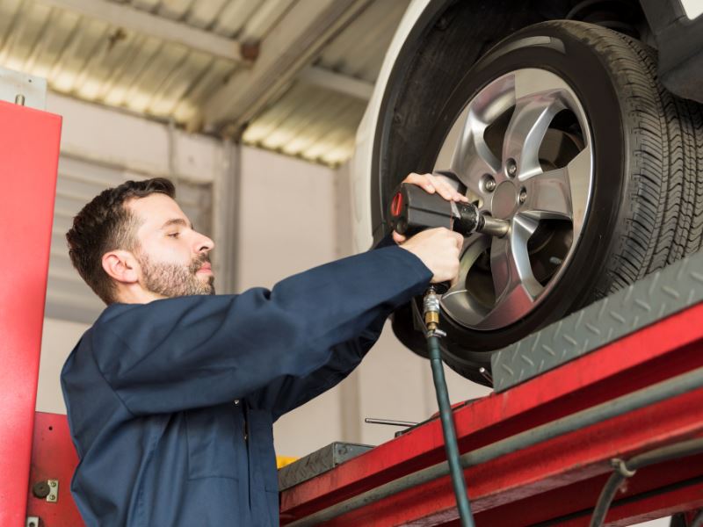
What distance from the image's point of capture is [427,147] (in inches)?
78.1

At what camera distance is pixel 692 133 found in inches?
60.2

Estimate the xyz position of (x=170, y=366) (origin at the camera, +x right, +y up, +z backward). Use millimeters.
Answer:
(-294, -167, -1495)

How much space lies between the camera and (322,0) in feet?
15.0

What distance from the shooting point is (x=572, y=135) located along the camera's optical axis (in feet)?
5.69

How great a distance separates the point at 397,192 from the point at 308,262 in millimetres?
4022

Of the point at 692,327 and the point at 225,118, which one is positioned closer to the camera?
the point at 692,327

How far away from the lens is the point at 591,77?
1.57m

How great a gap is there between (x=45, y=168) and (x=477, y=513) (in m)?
1.09

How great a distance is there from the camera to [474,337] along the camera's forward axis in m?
1.76

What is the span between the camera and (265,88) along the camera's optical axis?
5176 millimetres

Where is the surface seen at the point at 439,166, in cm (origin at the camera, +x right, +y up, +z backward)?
(18, 20, -190)

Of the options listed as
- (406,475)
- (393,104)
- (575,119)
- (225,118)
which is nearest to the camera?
(406,475)

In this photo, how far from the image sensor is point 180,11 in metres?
4.91

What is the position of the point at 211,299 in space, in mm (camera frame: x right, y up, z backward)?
(-230, -58, -1514)

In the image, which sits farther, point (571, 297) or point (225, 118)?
point (225, 118)

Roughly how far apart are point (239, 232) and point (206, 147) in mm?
633

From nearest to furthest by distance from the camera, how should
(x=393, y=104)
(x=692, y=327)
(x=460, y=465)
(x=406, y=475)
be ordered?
(x=692, y=327), (x=460, y=465), (x=406, y=475), (x=393, y=104)

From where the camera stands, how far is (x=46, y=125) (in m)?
1.89

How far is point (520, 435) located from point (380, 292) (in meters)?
0.34

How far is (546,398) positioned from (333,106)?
4747 millimetres

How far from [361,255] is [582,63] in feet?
1.68

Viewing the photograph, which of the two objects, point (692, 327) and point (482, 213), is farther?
point (482, 213)
